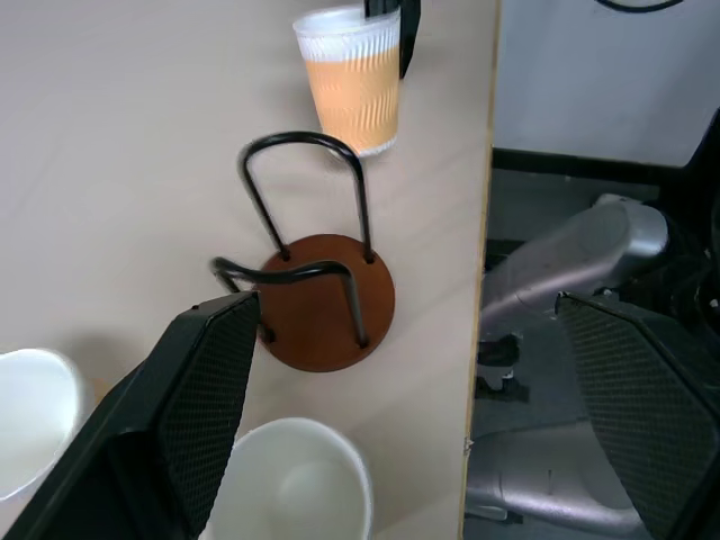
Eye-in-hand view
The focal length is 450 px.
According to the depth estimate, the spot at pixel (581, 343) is 9.5 cm from the camera.
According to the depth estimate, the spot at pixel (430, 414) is 28.3 cm from the camera.
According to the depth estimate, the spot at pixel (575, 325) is 9.8 cm from the camera.
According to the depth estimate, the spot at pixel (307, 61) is 29.5 cm from the camera.
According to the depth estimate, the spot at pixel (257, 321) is 10.2 cm from the camera.
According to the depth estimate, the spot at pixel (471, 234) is 33.9 cm from the camera.
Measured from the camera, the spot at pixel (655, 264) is 43.6 cm away.
